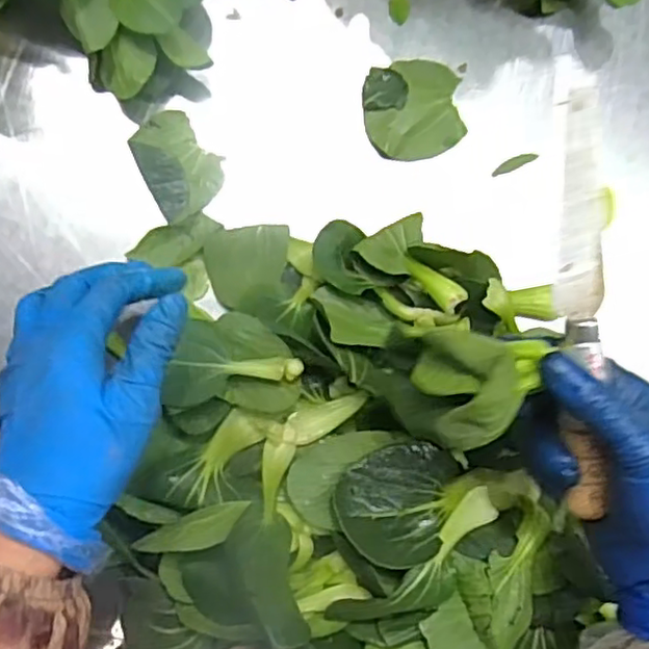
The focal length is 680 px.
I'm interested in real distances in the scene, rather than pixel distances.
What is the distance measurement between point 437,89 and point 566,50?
0.089 m

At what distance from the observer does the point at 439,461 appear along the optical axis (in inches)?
14.30

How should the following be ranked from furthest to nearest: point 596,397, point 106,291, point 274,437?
1. point 274,437
2. point 106,291
3. point 596,397

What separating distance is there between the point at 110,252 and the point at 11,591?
0.201m

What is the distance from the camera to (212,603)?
0.339 metres

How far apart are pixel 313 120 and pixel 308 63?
3.4cm

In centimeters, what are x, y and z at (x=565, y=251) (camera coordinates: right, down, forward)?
(10.8, -3.3, 29.9)

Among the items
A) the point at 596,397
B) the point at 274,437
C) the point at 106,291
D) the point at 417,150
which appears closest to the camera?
the point at 596,397

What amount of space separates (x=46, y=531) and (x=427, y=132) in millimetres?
303

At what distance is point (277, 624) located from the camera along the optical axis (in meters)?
0.299

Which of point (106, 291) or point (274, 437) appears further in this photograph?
point (274, 437)

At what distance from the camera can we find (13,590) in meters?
0.258

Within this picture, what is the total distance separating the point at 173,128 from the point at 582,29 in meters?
0.266

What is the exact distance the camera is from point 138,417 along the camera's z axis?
0.289 m

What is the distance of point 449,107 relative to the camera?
1.373 ft

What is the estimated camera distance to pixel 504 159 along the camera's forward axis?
42.2cm

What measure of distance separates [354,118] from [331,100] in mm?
18

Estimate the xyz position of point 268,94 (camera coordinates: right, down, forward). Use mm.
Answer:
(-35, -145, 431)

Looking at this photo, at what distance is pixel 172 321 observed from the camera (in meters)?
0.309

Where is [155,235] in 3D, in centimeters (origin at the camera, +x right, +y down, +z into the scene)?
(-10.0, -5.2, 40.3)

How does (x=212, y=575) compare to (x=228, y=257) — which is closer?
(x=212, y=575)

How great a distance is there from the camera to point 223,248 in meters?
0.397

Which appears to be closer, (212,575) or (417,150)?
(212,575)
